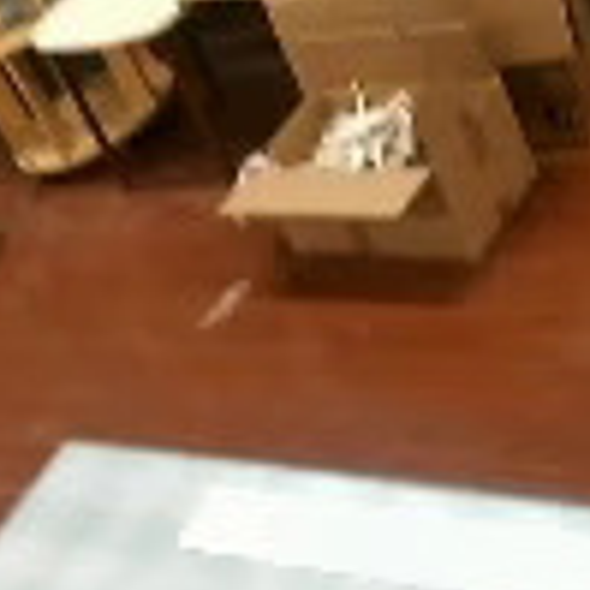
* **line length the surface at (56,151) to the surface at (44,104):** 0.05 m
* **closer: the surface at (38,336) or the surface at (56,151):** The surface at (38,336)
* **the surface at (151,479) depth value:** 1.03 m
